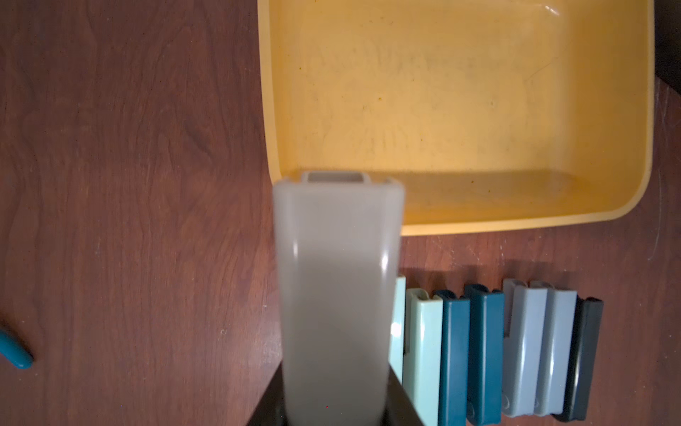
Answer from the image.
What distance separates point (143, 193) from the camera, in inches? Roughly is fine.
Looks like 9 inches.
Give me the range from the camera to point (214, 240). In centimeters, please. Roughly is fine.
The camera is 23 centimeters from point (214, 240).
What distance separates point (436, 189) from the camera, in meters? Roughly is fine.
The depth is 0.26 meters.
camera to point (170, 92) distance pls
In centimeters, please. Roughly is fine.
Roughly 22 centimeters from the viewpoint.
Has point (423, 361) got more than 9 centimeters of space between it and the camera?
Yep.
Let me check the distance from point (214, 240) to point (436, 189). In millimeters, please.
236 millimeters
